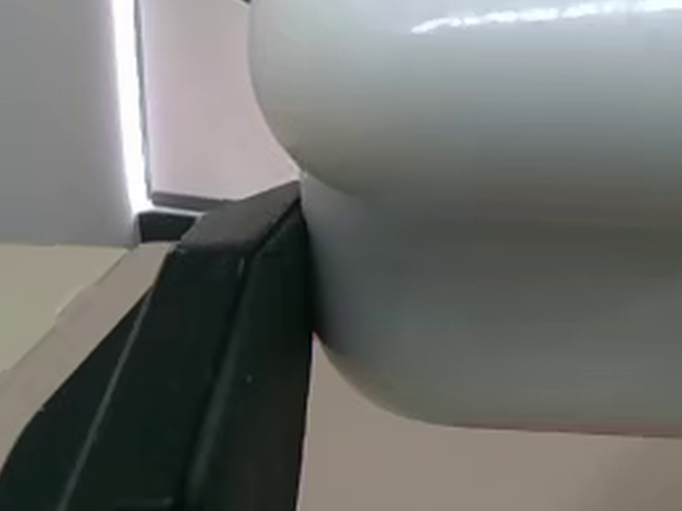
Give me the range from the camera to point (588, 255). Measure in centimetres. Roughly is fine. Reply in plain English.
From the viewpoint of this photo, point (588, 255) is 9 centimetres away.

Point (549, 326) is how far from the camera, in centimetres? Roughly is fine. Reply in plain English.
In camera coordinates, point (549, 326) has a depth of 9 centimetres.

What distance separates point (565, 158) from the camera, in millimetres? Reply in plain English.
Seen from the camera, point (565, 158) lies at a depth of 76 millimetres.

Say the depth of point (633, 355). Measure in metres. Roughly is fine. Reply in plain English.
Point (633, 355) appears at a camera distance of 0.09 metres.

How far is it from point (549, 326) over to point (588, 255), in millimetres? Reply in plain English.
distance from point (549, 326) to point (588, 255) is roughly 8 millimetres

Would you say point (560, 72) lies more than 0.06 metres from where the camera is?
yes

